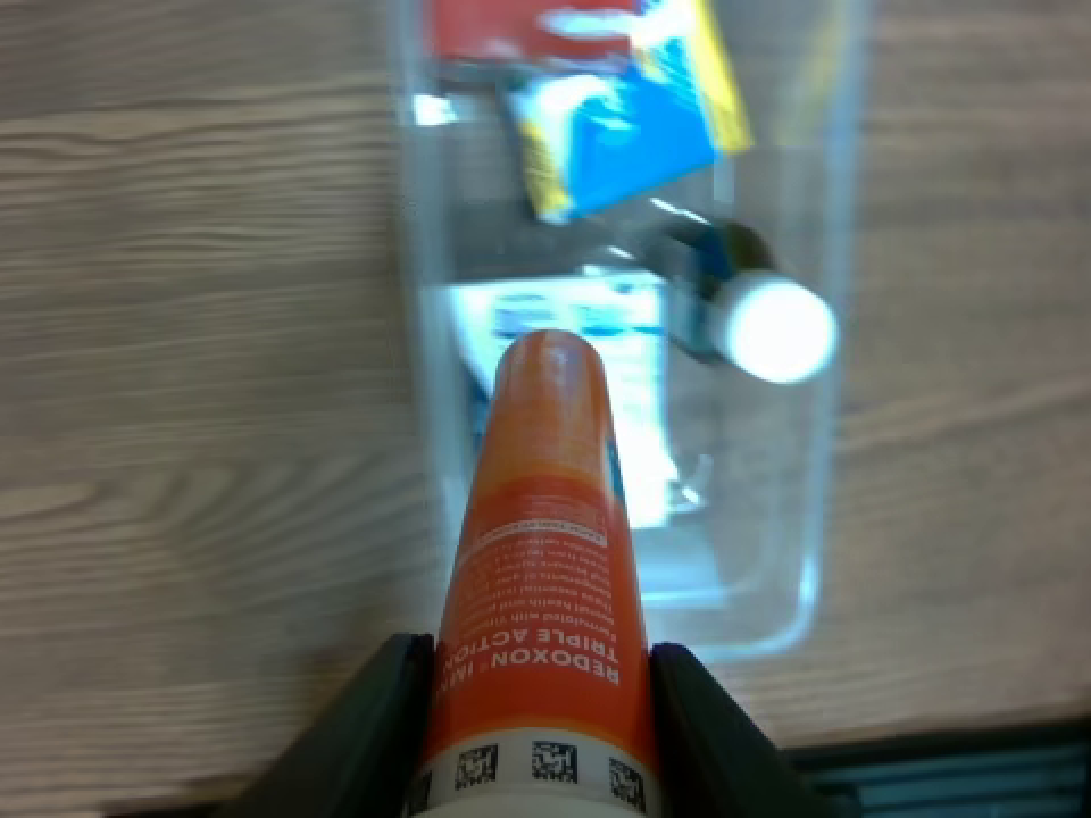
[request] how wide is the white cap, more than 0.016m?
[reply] Yes.
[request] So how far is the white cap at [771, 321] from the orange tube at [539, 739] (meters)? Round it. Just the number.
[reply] 0.17
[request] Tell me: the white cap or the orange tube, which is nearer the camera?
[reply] orange tube
